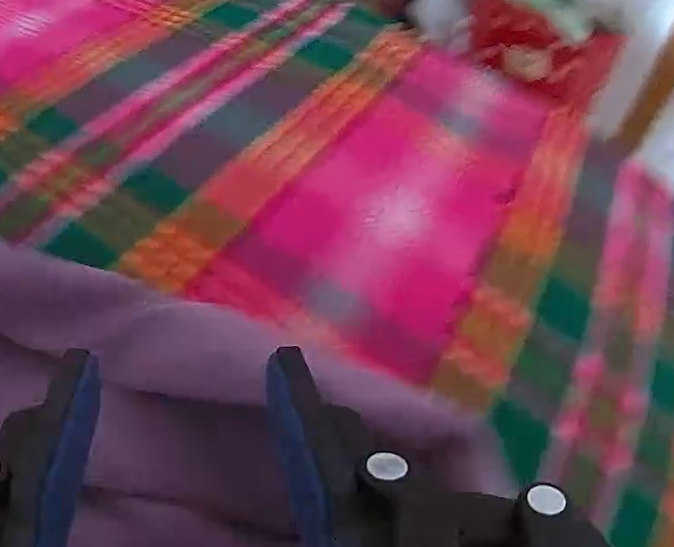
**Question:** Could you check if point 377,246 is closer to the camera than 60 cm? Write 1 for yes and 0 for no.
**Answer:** 1

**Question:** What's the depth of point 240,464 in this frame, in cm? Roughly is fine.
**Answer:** 16

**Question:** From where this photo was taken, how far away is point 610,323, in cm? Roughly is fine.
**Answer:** 26

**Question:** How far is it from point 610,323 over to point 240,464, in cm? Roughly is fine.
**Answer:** 20

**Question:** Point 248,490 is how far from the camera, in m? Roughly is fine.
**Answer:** 0.16

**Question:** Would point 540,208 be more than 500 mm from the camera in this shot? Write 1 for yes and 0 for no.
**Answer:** 0

